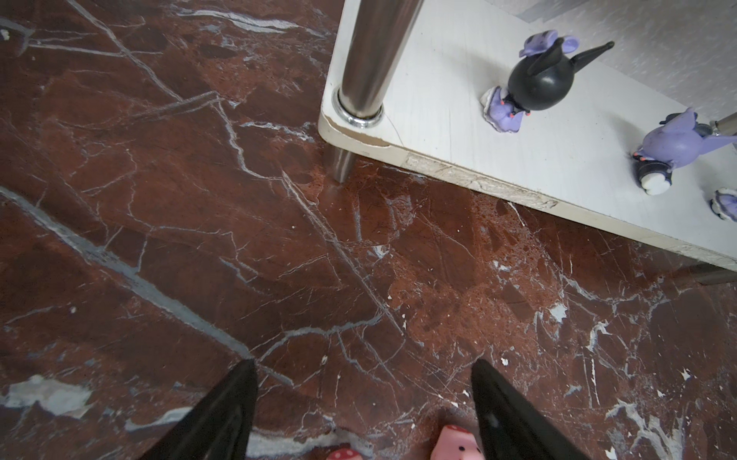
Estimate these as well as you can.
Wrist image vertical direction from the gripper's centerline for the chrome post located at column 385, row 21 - up
